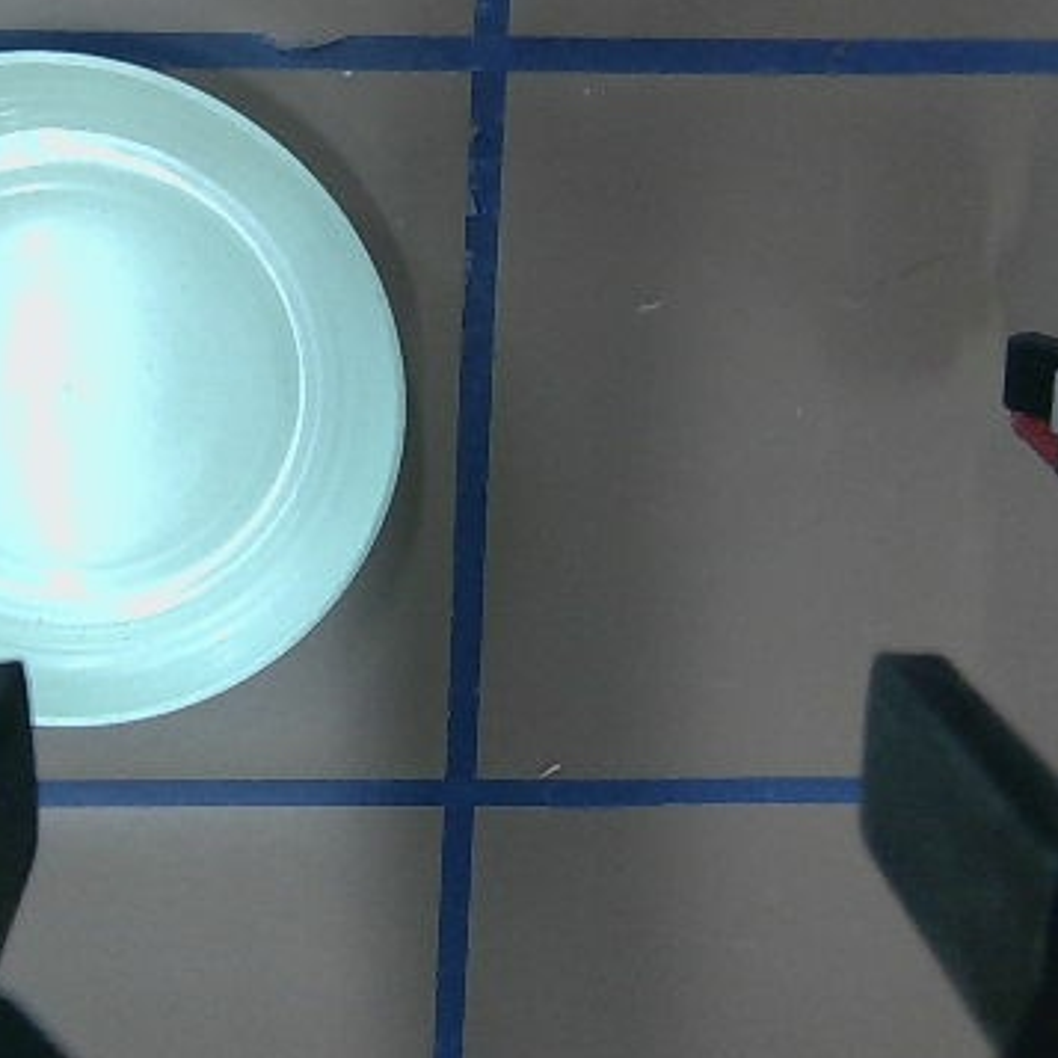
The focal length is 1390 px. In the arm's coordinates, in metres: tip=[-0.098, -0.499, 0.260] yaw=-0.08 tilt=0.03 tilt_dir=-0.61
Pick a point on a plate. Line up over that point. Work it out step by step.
Plate: at (48, 357)
Going straight down, the gripper lands at: (382, 301)
Offset right in the picture ≈ -0.098 m
Offset up in the picture ≈ -0.018 m
Picture right, in the arm's axes = (cos(yaw), sin(yaw)) = (cos(-0.08), sin(-0.08)) = (0.997, -0.080)
Picture up, in the arm's axes = (-sin(yaw), cos(yaw)) = (0.080, 0.997)
Move = offset right * picture right + offset up * picture up = -0.098 * (0.997, -0.080) + (-0.018) * (0.080, 0.997) = (-0.099, -0.010) m
New position = tip + move = (-0.098, -0.499) + (-0.099, -0.010) = (-0.197, -0.509) m
Length of the move = sqrt((-0.099)^2 + (-0.010)^2) = 0.100 m
Lined up before moving (within 0.02 m)? 0.100 >= 0.02, so no
